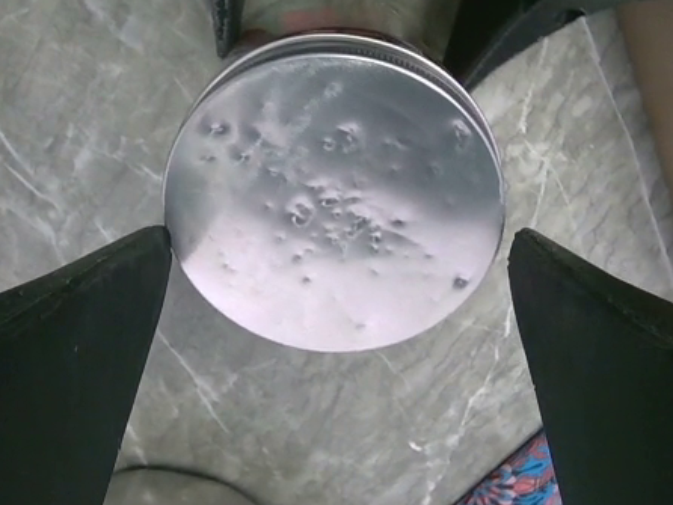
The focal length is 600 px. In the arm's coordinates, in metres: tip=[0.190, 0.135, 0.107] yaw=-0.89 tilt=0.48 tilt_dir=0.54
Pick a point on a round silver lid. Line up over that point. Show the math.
Round silver lid: at (335, 187)
Spot straight below the gripper: (334, 239)
Gap right in the picture ≈ 0.001 m
Gap up in the picture ≈ 0.016 m
Picture right, in the arm's axes = (cos(yaw), sin(yaw)) = (cos(-0.89), sin(-0.89)) = (0.629, -0.777)
Picture up, in the arm's axes = (-sin(yaw), cos(yaw)) = (0.777, 0.629)
Move = gap right * picture right + gap up * picture up = 0.001 * (0.629, -0.777) + 0.016 * (0.777, 0.629) = (0.013, 0.009) m
Target = tip + move = (0.190, 0.135) + (0.013, 0.009) = (0.203, 0.144) m
Distance to move = sqrt(0.013^2 + 0.009^2) = 0.016 m
Already lined up (within 0.02 m)? 0.016 < 0.02, so yes
